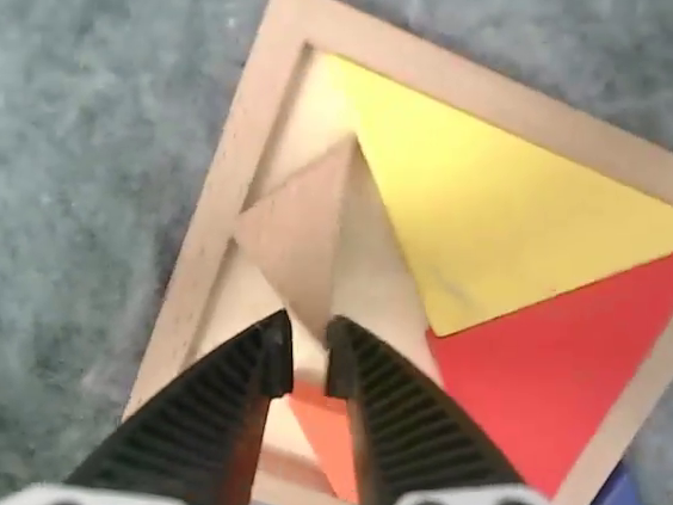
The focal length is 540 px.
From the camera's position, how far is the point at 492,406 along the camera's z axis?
135 mm

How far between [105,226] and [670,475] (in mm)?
164

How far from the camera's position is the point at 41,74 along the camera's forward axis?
4.80 inches

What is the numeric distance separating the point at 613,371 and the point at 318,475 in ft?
0.259

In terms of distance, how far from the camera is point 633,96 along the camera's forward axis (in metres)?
0.121

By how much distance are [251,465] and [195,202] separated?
0.204ft

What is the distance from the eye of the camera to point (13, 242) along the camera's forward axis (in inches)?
5.29

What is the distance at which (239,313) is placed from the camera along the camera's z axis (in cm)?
13.8

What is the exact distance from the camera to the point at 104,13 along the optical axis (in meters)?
0.118

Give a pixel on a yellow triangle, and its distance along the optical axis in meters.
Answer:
(482,232), 0.123 meters

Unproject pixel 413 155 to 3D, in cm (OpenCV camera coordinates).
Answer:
(1.7, -2.1, 11.9)

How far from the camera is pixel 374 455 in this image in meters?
0.088

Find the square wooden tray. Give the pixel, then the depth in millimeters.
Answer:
[258, 139], 118 millimeters

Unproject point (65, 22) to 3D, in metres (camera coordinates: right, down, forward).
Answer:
(-0.061, -0.051, 0.118)

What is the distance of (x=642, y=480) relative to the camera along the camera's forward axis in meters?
0.153

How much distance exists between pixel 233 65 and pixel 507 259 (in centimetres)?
7.6

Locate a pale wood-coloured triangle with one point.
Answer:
[309, 238]

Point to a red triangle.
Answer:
(542, 375)

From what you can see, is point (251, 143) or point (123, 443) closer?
point (123, 443)

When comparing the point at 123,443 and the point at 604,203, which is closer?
the point at 123,443
